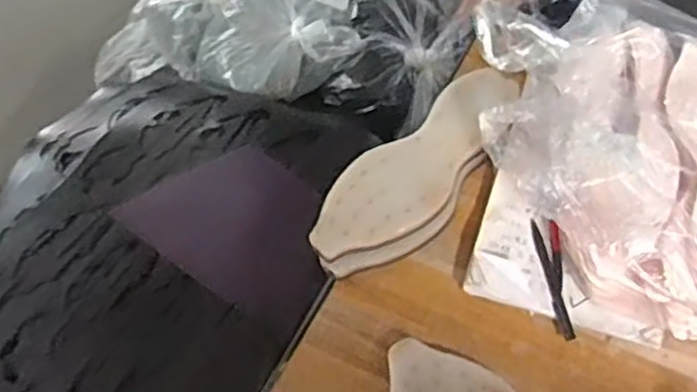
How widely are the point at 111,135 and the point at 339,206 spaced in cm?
64.7

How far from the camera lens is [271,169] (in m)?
1.187

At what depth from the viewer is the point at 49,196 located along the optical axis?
1.247 meters

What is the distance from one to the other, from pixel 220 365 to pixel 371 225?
1.265 feet

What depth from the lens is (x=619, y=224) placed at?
64.7 cm

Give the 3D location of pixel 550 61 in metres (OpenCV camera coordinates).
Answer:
(0.194, -0.129, 0.697)

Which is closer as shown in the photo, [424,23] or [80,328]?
[80,328]

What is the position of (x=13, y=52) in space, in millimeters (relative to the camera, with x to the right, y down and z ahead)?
(-894, -391, 2185)

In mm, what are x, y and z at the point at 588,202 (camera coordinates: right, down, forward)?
(218, 6, 659)

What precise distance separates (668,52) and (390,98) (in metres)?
0.650

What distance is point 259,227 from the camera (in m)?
1.130

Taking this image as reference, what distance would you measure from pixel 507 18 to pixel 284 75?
28.36 inches

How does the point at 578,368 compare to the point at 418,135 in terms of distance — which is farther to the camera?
the point at 418,135

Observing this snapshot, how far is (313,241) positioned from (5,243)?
2.081ft

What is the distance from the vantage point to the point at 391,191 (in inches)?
30.89

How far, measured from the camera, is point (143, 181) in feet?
4.012

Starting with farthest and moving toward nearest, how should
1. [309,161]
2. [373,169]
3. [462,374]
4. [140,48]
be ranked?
[140,48]
[309,161]
[373,169]
[462,374]

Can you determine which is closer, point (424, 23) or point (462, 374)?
point (462, 374)

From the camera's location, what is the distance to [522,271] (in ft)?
2.466

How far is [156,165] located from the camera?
1.237 metres

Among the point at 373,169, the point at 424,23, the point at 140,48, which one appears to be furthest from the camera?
the point at 140,48

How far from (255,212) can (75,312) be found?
0.274 metres

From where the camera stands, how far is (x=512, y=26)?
685mm
